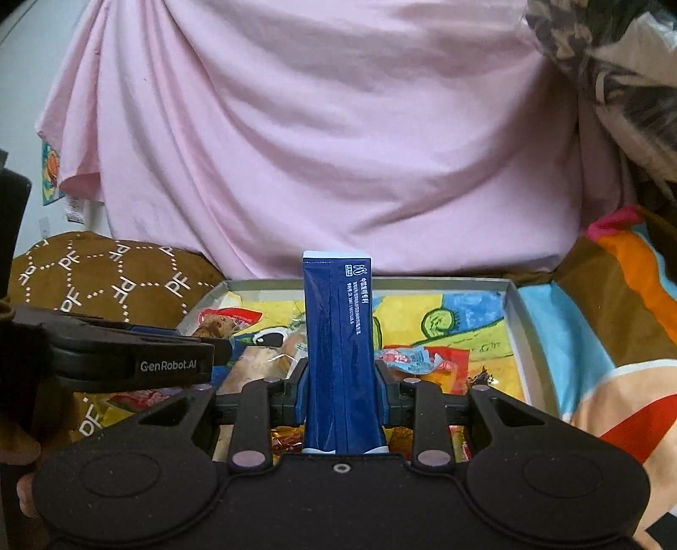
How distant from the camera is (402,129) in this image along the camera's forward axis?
0.354 meters

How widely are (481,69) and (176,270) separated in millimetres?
492

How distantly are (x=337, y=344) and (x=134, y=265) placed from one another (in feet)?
1.080

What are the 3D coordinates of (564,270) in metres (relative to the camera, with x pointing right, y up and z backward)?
(0.257, 0.024, -0.301)

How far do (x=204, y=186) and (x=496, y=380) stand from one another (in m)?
0.410

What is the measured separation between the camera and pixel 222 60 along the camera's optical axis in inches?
13.39

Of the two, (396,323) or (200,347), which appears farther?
(396,323)

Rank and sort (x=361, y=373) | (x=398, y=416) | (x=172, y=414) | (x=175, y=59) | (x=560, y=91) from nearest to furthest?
(x=172, y=414)
(x=398, y=416)
(x=361, y=373)
(x=560, y=91)
(x=175, y=59)

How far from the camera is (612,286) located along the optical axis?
21.0 cm

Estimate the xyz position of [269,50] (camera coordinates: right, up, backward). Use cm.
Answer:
(-10.1, 33.4, -33.7)

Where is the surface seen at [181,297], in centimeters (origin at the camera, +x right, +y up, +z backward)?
(-19.4, -0.7, -34.8)

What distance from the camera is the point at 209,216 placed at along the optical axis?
0.381 metres

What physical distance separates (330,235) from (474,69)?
0.312 meters

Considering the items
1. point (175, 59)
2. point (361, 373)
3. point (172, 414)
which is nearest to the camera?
point (172, 414)

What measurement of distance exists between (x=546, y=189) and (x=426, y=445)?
404mm

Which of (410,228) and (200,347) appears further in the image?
(410,228)

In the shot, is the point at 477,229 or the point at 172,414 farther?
the point at 477,229

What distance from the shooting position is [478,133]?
1.077 ft

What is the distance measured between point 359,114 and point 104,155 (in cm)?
41.9

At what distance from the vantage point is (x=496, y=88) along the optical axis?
0.320 meters

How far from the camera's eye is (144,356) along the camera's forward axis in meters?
0.104

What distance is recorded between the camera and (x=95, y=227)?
0.495 metres

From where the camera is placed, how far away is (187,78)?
1.196ft
